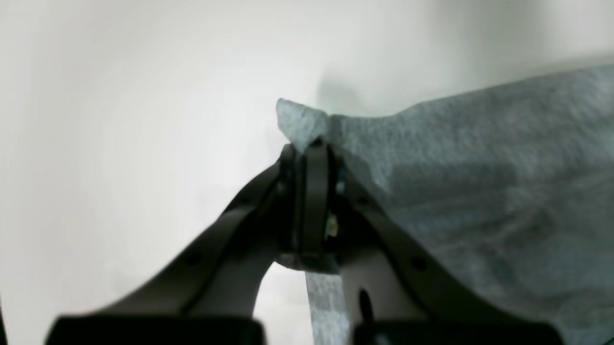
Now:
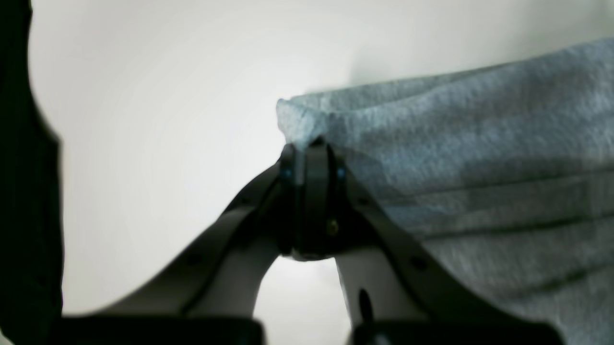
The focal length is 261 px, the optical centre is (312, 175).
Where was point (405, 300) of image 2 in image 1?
on the gripper
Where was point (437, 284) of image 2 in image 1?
on the gripper
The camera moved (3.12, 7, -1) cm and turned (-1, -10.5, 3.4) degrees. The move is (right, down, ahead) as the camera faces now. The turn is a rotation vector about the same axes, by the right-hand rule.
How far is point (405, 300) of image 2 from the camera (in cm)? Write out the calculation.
Same point in image 1: it moves with the camera, so can't triangulate
Estimated depth ≈ 5.6 cm
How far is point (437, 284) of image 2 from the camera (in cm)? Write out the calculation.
Same point in image 1: it moves with the camera, so can't triangulate
Estimated depth ≈ 5.7 cm
